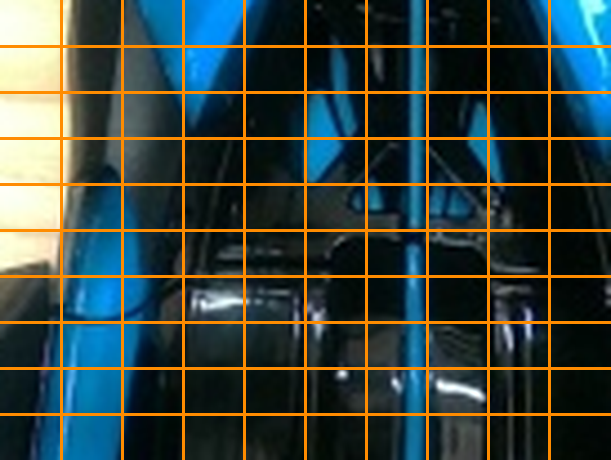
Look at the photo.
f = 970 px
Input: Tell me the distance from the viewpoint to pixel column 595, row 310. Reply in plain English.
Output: Seen from the camera, pixel column 595, row 310 lies at a depth of 8.7 cm.
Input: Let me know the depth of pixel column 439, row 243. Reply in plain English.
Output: The camera depth at pixel column 439, row 243 is 8.8 cm.
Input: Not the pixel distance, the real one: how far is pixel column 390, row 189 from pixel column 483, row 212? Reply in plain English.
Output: Pixel column 390, row 189 and pixel column 483, row 212 are 0.9 cm apart.
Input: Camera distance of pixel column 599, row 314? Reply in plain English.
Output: Along the camera's viewing axis, pixel column 599, row 314 is 8.7 cm out.
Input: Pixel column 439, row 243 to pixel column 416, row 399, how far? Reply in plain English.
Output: Going straight from pixel column 439, row 243 to pixel column 416, row 399 covers 1.4 cm.
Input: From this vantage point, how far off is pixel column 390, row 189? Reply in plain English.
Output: The estimated depth of pixel column 390, row 189 from the camera is 9.0 cm.
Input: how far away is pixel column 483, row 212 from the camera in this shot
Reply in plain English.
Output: The camera sees pixel column 483, row 212 at a depth of 9.0 cm.
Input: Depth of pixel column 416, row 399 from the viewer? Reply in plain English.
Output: From the lens, pixel column 416, row 399 is about 8.4 cm away.
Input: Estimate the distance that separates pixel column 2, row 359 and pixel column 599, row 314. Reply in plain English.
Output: Going straight from pixel column 2, row 359 to pixel column 599, row 314 covers 5.2 cm.
